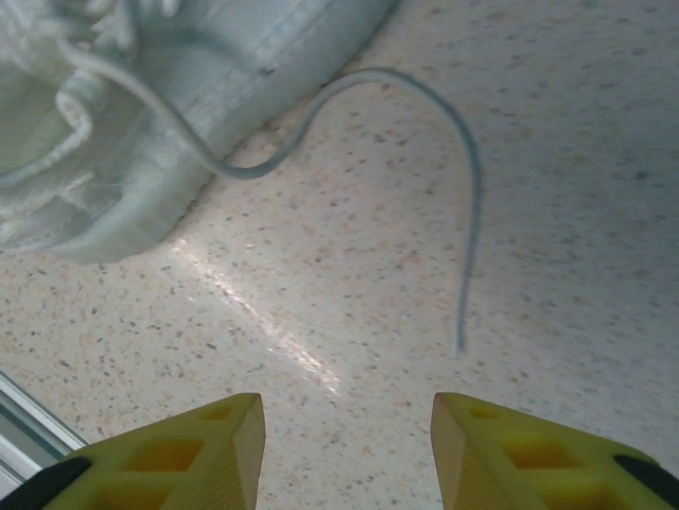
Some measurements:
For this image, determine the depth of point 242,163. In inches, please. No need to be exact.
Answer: It's about 7 inches away.
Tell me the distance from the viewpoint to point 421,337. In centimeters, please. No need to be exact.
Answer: 20 centimeters.
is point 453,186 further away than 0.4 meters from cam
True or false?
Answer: False.
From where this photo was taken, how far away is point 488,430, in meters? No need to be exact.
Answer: 0.07 meters or so.
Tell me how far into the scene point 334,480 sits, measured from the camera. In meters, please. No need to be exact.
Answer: About 0.22 meters from the camera.
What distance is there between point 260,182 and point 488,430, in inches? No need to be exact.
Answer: My estimate is 6 inches.
